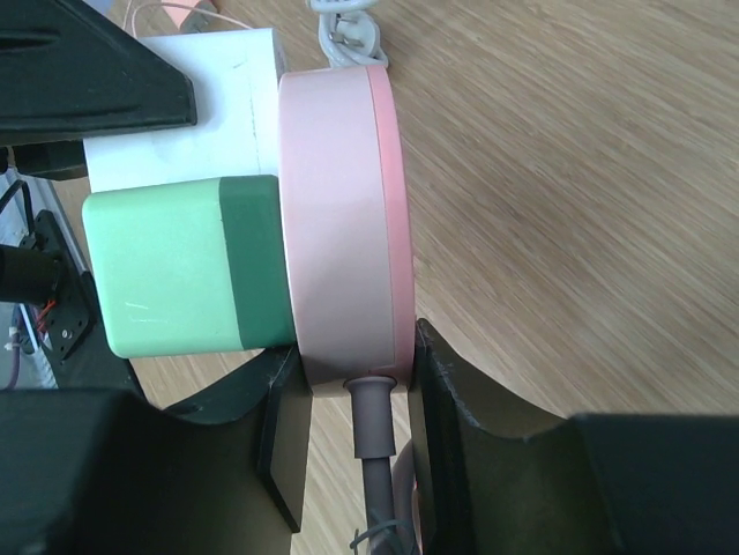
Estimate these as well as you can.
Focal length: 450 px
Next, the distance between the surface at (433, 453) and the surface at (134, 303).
73 mm.
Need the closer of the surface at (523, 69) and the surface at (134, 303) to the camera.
The surface at (134, 303).
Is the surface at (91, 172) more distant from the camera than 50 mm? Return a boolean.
True
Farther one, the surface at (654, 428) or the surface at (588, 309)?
The surface at (588, 309).
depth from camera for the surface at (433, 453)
87 mm.
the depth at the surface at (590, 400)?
244 mm.
